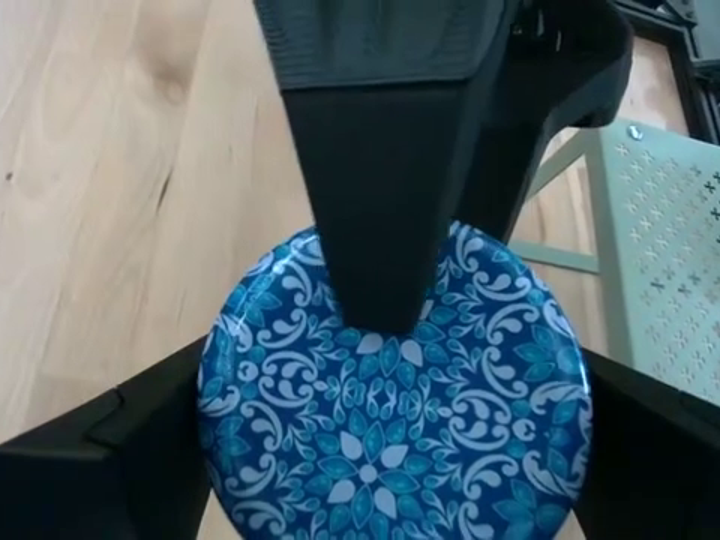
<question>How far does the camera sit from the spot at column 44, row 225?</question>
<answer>About 11.0 in.</answer>
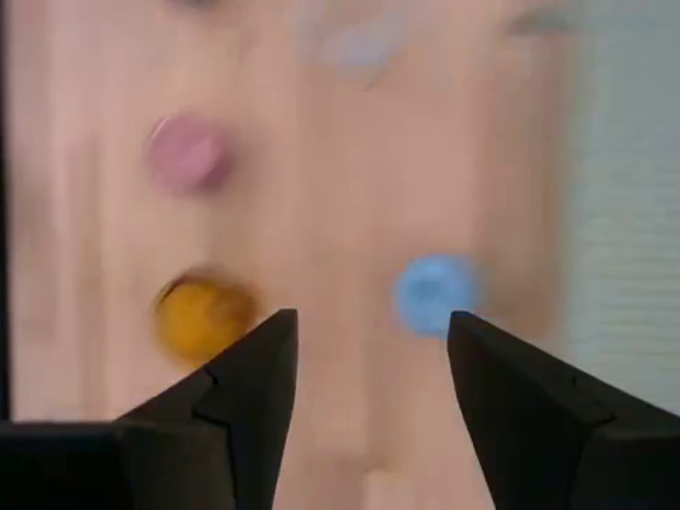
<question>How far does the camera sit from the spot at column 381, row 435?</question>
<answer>About 15.3 in.</answer>
